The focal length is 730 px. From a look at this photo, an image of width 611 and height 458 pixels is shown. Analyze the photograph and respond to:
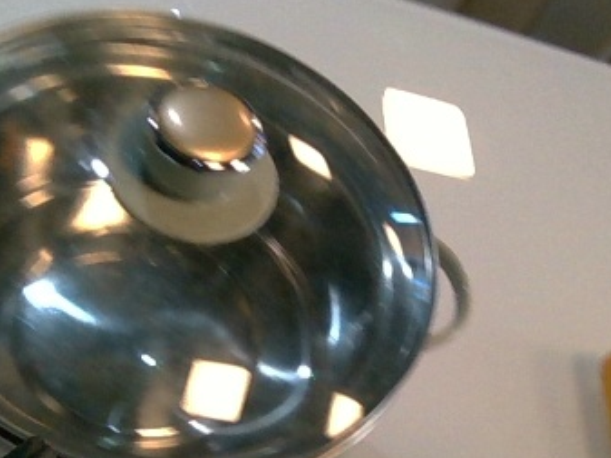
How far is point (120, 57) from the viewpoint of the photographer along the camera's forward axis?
33.9cm

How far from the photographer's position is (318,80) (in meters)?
0.366

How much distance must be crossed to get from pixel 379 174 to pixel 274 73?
71mm

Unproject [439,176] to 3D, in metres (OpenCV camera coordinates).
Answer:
(0.108, -0.041, 0.598)

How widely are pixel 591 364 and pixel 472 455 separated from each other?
137 millimetres

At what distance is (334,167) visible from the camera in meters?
0.354

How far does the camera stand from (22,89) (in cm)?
31.4

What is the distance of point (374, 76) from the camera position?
2.174ft

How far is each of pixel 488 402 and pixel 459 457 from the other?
4.8 cm

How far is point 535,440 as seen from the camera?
18.13 inches

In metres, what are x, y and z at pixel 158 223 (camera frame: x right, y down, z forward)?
(-0.060, -0.002, 0.294)

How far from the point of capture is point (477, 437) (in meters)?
0.448

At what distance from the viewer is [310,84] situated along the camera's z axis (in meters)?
0.363

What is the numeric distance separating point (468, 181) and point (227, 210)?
1.138 ft

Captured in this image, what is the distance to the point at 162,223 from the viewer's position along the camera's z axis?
0.969 feet

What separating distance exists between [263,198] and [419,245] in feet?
0.258

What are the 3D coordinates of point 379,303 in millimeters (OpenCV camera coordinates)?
(34, 34, 328)
